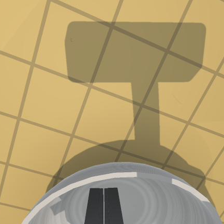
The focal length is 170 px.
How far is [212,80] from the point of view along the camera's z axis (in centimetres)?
12.0

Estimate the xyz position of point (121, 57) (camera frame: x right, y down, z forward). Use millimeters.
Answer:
(6, -35, 108)

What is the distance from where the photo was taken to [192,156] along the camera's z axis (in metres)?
0.137

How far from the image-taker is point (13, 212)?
0.135 m

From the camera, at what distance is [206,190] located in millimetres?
148

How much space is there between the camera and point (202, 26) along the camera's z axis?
0.356 ft

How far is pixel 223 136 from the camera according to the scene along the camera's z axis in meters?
0.134

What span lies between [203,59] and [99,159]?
101 mm

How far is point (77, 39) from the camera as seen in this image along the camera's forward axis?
0.103 m

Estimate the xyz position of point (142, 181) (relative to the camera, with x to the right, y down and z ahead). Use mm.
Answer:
(24, 55, 133)

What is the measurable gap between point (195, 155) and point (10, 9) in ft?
0.530

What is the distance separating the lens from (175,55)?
11.2cm
